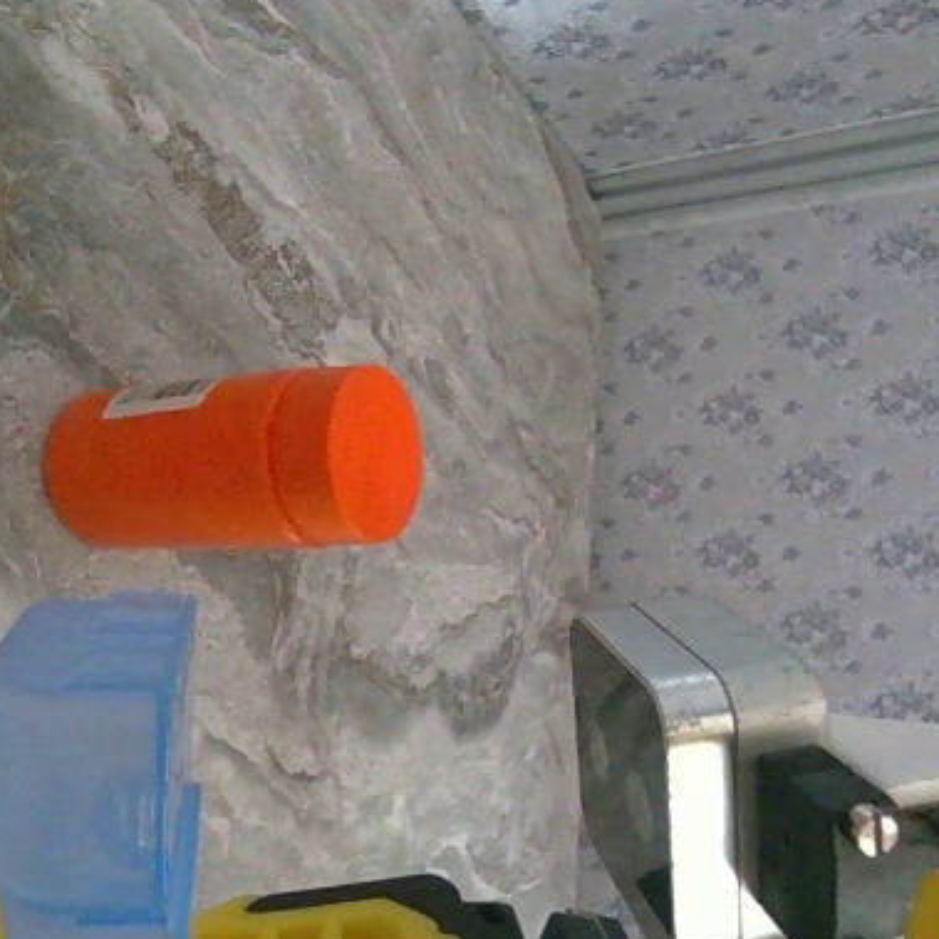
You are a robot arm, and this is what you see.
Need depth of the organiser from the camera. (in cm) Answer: Roughly 10.2 cm.
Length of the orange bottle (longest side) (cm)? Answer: Around 12.0 cm, longest side.
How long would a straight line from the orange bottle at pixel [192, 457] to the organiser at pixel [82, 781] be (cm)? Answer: 18.3 cm
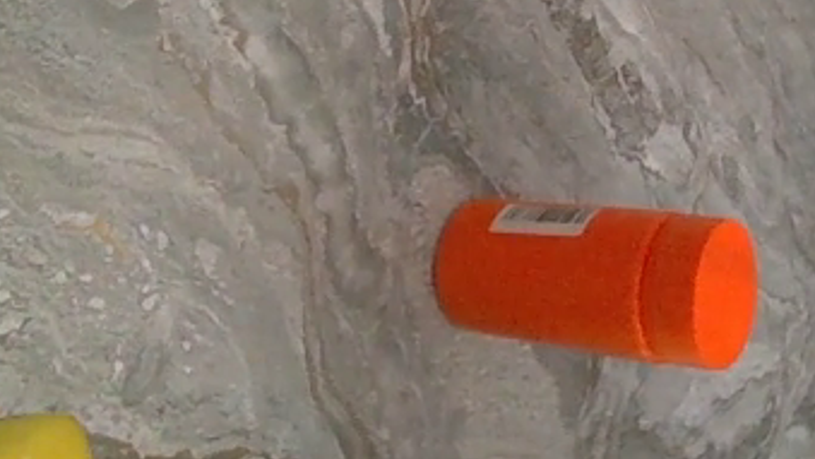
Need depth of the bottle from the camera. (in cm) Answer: Roughly 31.5 cm.
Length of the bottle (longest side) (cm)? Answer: Around 11.8 cm, longest side.
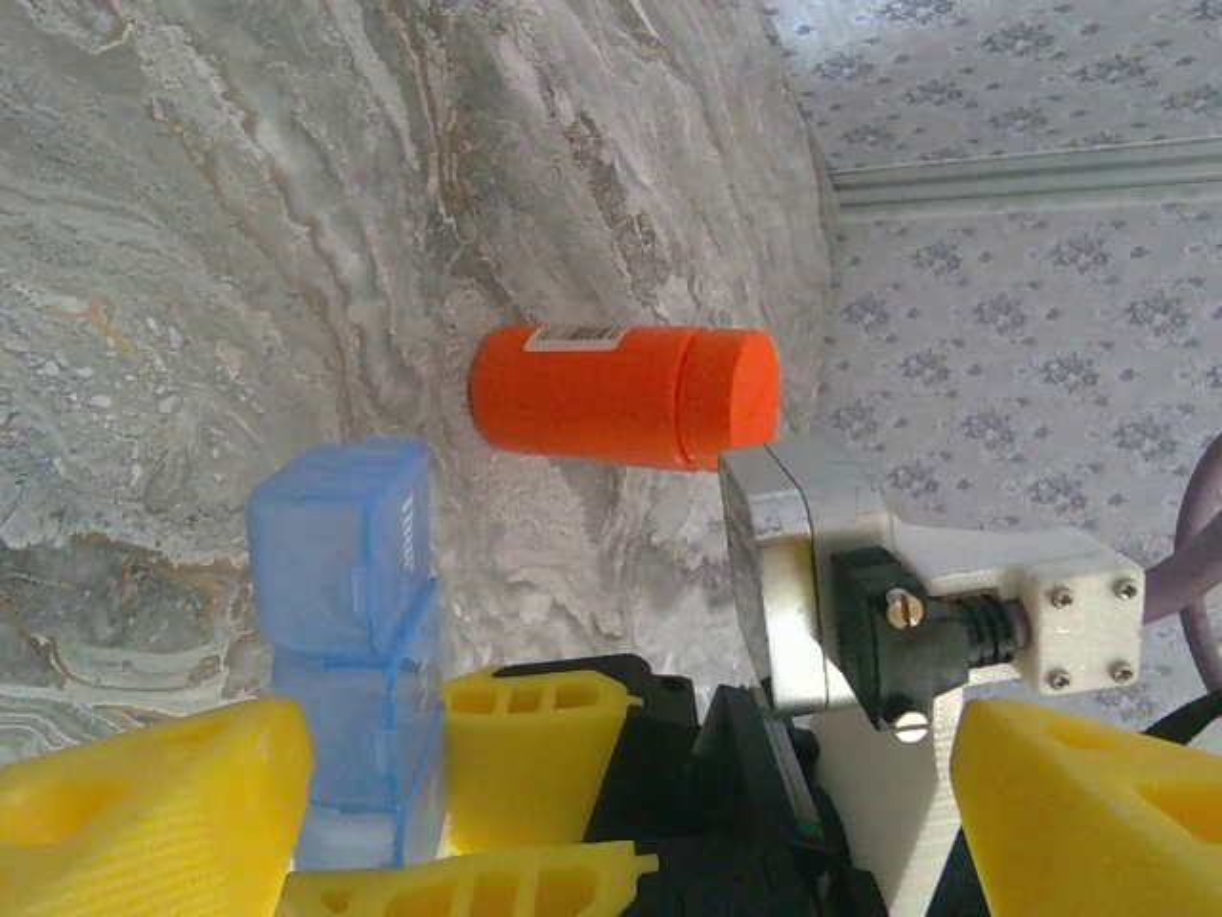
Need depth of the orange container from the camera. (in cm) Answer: Roughly 26.0 cm.
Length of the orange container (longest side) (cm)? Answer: Around 11.9 cm, longest side.
